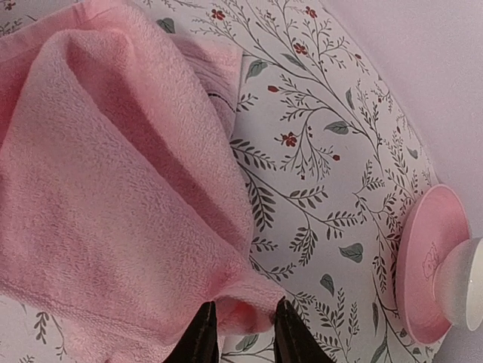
remaining stroke from the gripper tips to the white cup: 2.8 inches
remaining stroke from the gripper tips to the pink towel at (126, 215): 1.1 inches
remaining stroke from the gripper tips to the pink saucer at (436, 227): 5.9 inches
left-right and up-down from the tool axis to the pink towel: 2.1 inches to the left, 1.0 inches up
